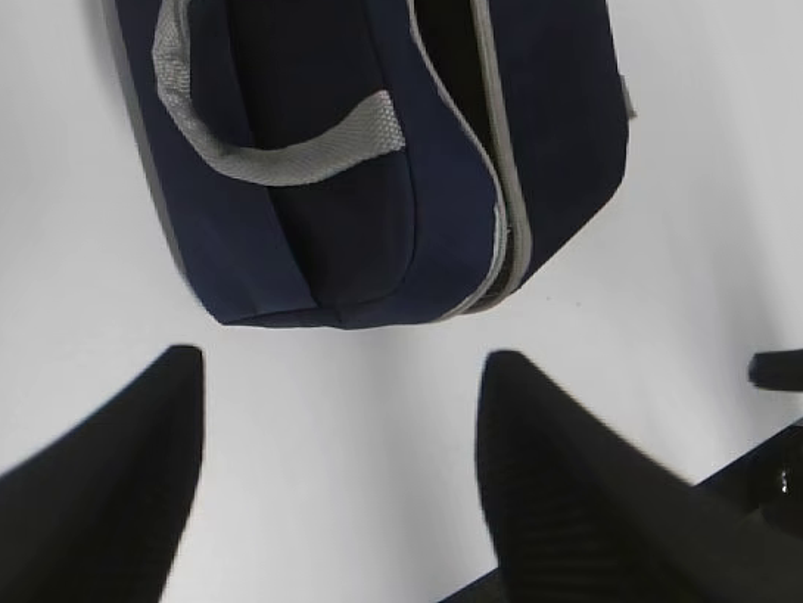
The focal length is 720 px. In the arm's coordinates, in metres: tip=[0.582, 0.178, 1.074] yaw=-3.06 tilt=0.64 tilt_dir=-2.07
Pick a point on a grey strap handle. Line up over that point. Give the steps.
Grey strap handle: pixel (249, 151)
Where the gripper would land: (127, 358)
Offset right in the image ≈ 0.025 m
Offset up in the image ≈ 0.086 m
Image right, in the arm's axes = (cos(yaw), sin(yaw)) = (cos(-3.06), sin(-3.06)) = (-0.997, -0.082)
Image up, in the arm's axes = (-sin(yaw), cos(yaw)) = (0.082, -0.997)
Move = offset right · image right + offset up · image up = 0.025 · (-0.997, -0.082) + 0.086 · (0.082, -0.997) = (-0.018, -0.088) m
Goal = tip + move = (0.582, 0.178) + (-0.018, -0.088) = (0.564, 0.090) m
Length of the move = √((-0.018)² + (-0.088)²) = 0.090 m
Already lined up (within 0.02 m)? 0.090 ≥ 0.02, so no
